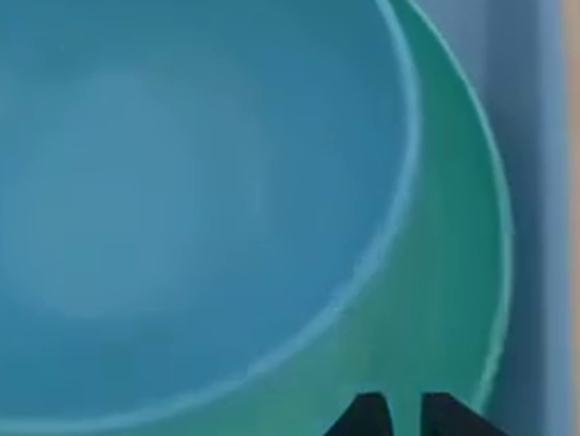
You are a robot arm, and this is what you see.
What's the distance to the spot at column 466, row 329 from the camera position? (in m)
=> around 0.209 m
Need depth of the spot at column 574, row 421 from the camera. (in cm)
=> around 20.9 cm
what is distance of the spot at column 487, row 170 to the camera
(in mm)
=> around 223 mm
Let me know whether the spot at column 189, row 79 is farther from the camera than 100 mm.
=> yes
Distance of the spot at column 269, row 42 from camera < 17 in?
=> yes
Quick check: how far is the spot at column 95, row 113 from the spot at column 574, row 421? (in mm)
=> around 167 mm
